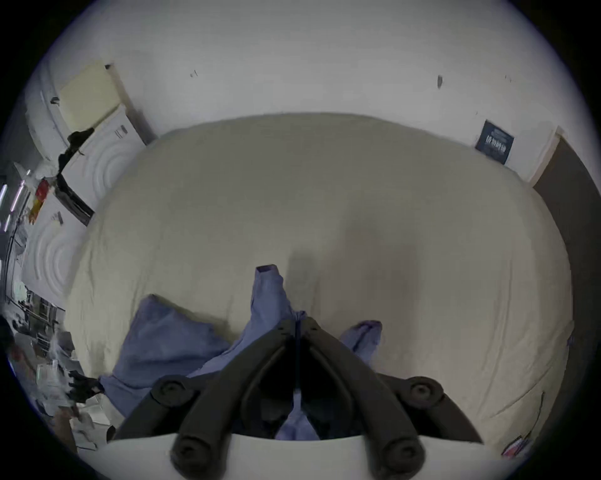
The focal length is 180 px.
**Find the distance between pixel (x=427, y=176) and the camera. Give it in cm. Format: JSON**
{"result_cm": 30.3}

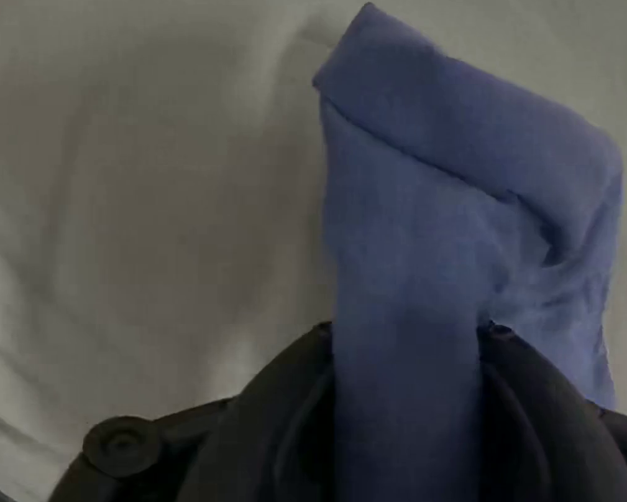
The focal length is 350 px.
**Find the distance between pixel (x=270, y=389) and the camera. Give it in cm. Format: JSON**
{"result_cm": 7.8}

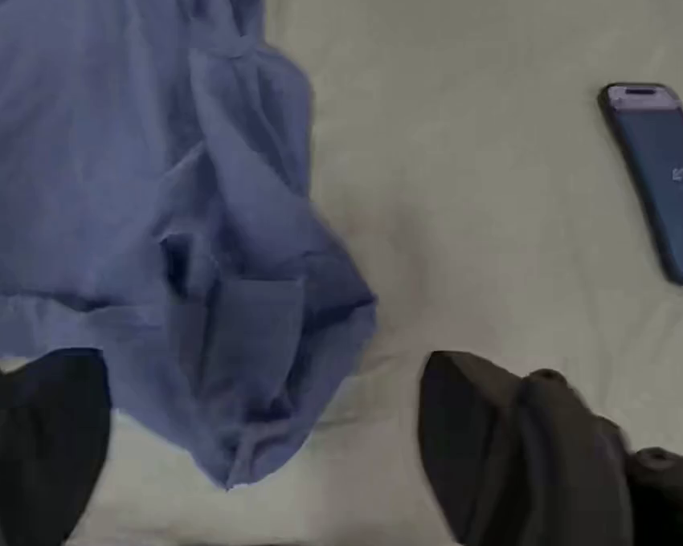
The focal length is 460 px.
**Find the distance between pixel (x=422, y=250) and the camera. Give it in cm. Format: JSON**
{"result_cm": 24.1}

